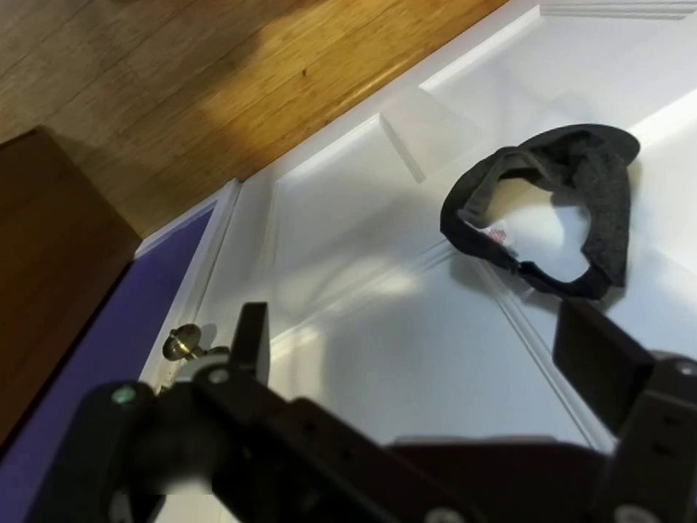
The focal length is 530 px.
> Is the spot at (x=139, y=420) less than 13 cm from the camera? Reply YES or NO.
YES
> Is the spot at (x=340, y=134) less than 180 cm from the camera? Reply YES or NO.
YES
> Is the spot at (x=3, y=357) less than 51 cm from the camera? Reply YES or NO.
NO
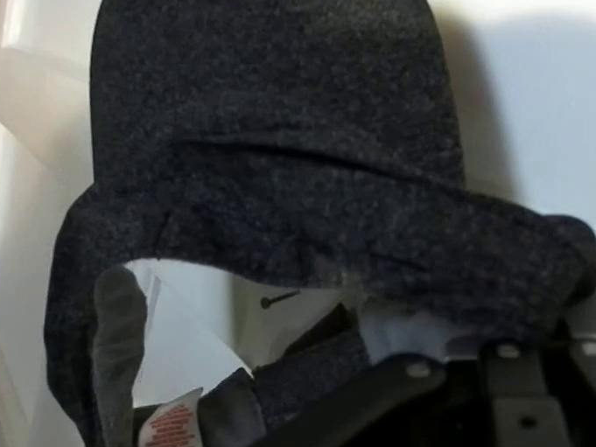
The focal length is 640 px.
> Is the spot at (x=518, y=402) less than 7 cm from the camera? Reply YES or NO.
NO
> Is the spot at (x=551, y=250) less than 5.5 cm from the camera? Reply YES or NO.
NO
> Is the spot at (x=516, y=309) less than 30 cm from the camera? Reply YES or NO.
YES
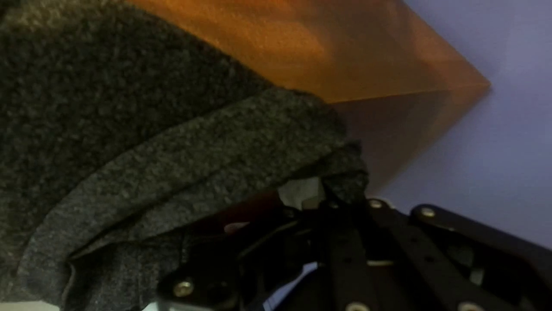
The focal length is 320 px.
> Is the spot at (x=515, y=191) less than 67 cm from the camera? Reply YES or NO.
YES
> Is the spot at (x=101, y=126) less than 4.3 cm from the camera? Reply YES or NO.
NO
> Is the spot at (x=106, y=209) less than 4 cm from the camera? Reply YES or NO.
NO
